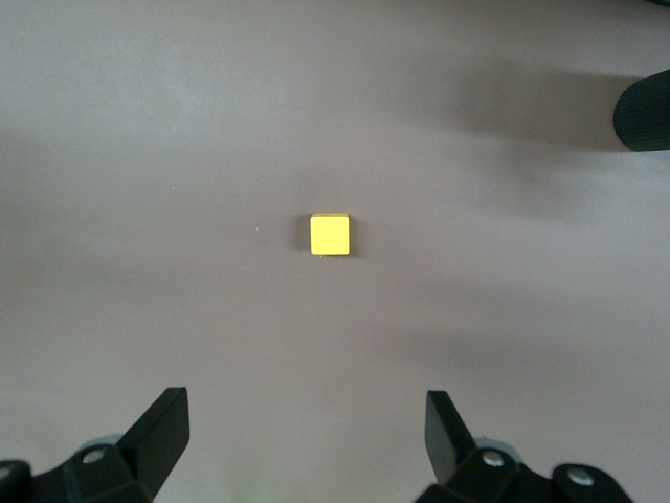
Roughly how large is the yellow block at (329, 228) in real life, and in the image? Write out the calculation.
True size ≈ 5.2 cm
Edge pixels: (329, 214), (329, 254)
Size in pixels = 254 - 214 = 40 px
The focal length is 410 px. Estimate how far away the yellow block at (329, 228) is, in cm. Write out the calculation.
Distance from the camera = focal length · true size / size in pixels = 410 · 5.2 / 40 = 53.3 cm
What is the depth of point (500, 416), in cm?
62.8
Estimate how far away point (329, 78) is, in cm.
53.7
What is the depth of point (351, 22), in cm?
52.3
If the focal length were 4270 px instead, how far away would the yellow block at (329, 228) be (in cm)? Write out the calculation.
Distance from the camera = focal length · true size / size in pixels = 4270 · 5.2 / 40 = 555.1 cm
